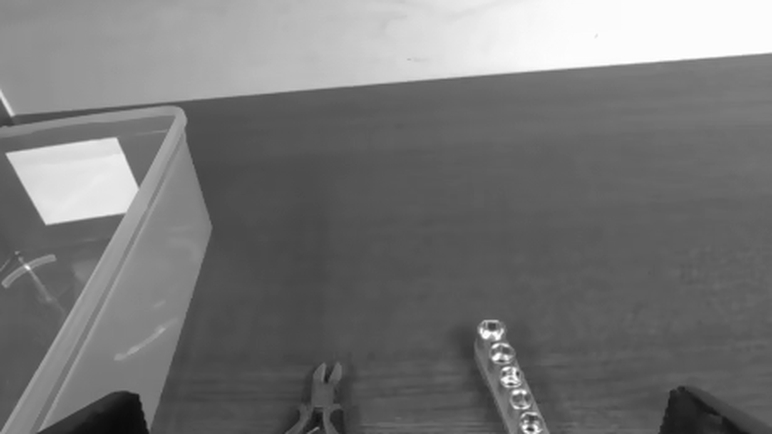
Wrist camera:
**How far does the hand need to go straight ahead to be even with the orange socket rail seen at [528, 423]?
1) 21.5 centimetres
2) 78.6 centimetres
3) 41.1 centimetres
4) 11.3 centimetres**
4

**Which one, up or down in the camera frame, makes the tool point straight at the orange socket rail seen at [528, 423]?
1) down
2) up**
1

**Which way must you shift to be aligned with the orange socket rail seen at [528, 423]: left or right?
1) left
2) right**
2

